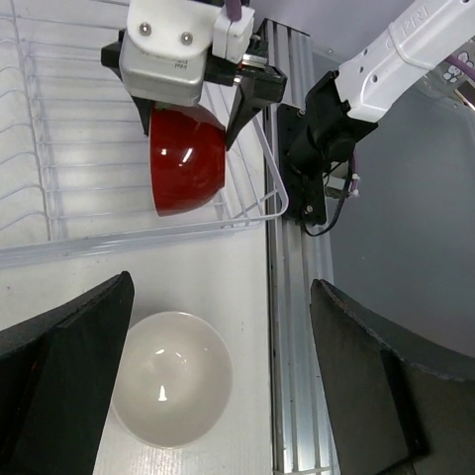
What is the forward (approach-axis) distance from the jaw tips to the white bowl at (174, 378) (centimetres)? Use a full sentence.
Along where the gripper points, the separation between its tips and the white bowl at (174, 378) is 6.3 centimetres.
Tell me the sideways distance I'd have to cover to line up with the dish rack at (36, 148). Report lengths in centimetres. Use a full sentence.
The side offset from the fingertips to the dish rack at (36, 148) works out to 21.9 centimetres to the left.
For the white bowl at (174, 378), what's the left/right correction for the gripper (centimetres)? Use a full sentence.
Seen from the wrist camera, the white bowl at (174, 378) is offset from the fingertips by 5.9 centimetres to the left.
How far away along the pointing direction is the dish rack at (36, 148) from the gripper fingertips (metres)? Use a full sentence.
Looking down the gripper's axis, the fingertips are behind the dish rack at (36, 148) by 0.264 metres.
